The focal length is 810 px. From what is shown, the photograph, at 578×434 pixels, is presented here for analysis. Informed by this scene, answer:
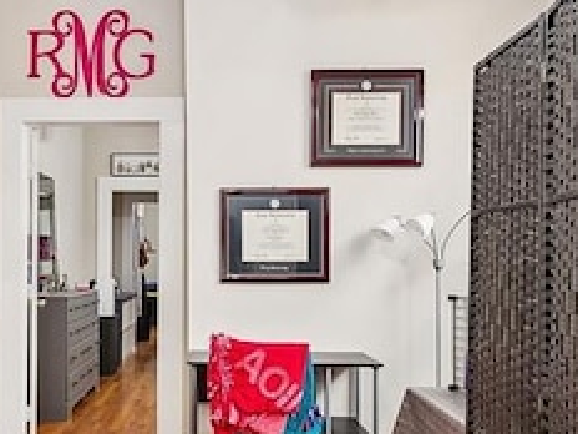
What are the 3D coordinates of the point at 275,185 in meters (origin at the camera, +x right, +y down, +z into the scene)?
(-0.09, -0.17, 4.42)

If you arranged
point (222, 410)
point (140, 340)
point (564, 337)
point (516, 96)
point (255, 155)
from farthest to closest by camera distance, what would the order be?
point (140, 340)
point (255, 155)
point (222, 410)
point (516, 96)
point (564, 337)

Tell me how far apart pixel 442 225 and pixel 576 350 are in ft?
8.67

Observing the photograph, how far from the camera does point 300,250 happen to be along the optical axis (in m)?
4.39

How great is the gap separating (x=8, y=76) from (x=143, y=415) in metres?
3.00

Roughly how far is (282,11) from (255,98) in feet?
1.60

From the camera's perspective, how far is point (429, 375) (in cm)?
443

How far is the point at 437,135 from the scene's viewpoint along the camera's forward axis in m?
4.52

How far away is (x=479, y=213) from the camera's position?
2552 millimetres

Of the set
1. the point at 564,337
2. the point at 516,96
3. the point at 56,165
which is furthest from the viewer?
the point at 56,165

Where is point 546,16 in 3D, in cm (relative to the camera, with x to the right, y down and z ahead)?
(61, -48, 211)

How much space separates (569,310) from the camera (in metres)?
1.92

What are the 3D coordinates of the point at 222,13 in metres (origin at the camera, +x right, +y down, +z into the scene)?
(-0.37, -1.10, 4.43)

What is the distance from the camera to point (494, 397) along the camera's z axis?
7.80ft

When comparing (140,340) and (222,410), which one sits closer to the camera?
(222,410)

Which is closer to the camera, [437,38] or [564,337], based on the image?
[564,337]

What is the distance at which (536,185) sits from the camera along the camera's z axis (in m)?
2.13

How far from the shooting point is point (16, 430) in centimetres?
457

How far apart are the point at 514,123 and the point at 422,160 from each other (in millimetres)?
2193

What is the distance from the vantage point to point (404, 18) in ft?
14.9

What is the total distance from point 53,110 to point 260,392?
2176 mm

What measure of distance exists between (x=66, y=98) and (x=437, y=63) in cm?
210

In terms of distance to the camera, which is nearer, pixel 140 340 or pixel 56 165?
pixel 56 165
